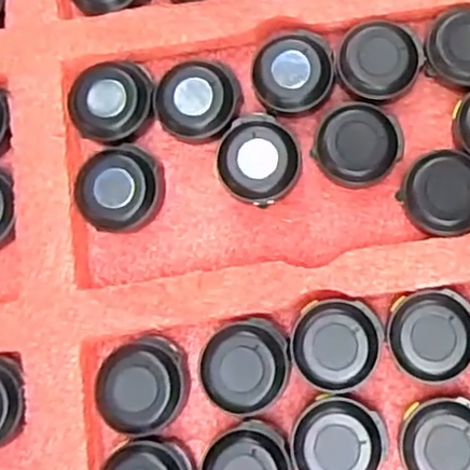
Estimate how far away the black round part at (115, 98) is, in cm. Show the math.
Endpoints: (68, 103), (152, 103)
Real size ~ 3.0 cm
Size in pixels = 152 - 68 = 84 px
Focal length ~ 660 px
Distance = focal length * real size / size in pixels = 660 * 3.0 / 84 = 23.6 cm
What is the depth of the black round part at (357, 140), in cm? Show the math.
Endpoints: (313, 145), (402, 145)
Real size ~ 3.1 cm
Size in pixels = 402 - 313 = 89 px
Distance = focal length * real size / size in pixels = 660 * 3.1 / 89 = 23.0 cm
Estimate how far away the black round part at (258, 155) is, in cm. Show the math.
Endpoints: (259, 115), (259, 206)
Real size ~ 3.2 cm
Size in pixels = 206 - 115 = 91 px
Distance = focal length * real size / size in pixels = 660 * 3.2 / 91 = 23.2 cm
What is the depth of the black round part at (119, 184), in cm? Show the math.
Endpoints: (74, 189), (164, 189)
Real size ~ 3.2 cm
Size in pixels = 164 - 74 = 90 px
Distance = focal length * real size / size in pixels = 660 * 3.2 / 90 = 23.5 cm
